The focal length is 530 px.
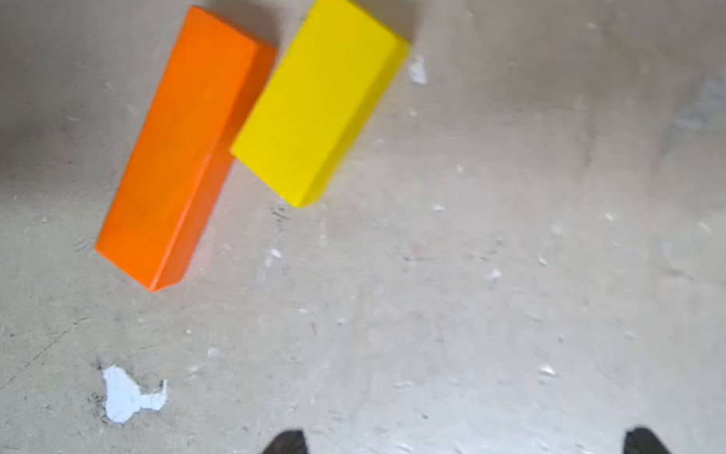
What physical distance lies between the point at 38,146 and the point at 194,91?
0.087 meters

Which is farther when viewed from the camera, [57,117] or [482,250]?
[57,117]

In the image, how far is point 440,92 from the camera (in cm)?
16.7

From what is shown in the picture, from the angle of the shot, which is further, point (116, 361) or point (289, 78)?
point (116, 361)

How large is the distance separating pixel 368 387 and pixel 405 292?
3.5 centimetres

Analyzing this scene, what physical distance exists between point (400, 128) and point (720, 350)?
0.116 metres

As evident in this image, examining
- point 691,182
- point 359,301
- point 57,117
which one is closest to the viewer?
point 691,182

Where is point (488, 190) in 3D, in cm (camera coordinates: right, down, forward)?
(4.1, -1.1, 16.5)

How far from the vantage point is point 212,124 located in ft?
0.609

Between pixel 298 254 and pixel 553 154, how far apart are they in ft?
0.310

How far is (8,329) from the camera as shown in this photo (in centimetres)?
25.4

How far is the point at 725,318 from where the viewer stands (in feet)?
0.467

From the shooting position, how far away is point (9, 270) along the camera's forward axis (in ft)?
0.818

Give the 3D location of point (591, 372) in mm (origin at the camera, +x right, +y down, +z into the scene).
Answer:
(71, 42, 160)

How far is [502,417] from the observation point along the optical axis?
0.174 metres

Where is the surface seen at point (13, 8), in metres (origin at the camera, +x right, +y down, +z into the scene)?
(-0.136, -0.083, 0.231)

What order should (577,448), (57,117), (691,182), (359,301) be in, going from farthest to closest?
(57,117)
(359,301)
(577,448)
(691,182)

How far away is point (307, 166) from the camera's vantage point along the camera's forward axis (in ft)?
0.568

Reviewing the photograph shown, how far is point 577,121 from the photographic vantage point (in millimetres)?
151

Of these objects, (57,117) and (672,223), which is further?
(57,117)

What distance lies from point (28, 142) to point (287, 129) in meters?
0.125

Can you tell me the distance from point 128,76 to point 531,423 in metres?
0.186

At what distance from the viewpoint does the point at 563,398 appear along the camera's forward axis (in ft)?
0.541
